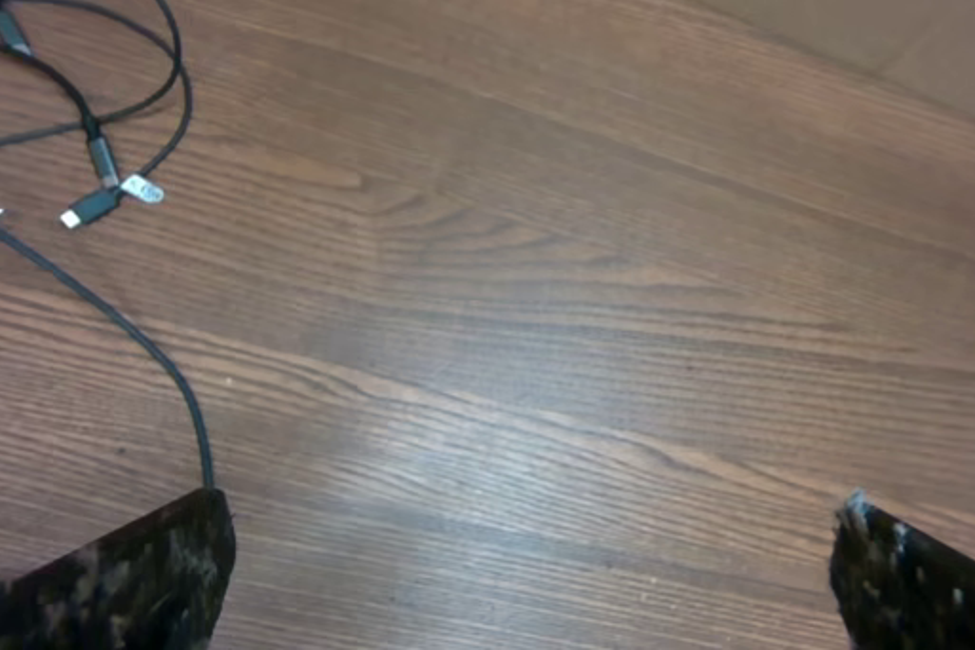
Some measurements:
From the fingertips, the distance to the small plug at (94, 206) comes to 35.7 centimeters.
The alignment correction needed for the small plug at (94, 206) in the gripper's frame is 24.7 centimeters to the left and 2.5 centimeters down.
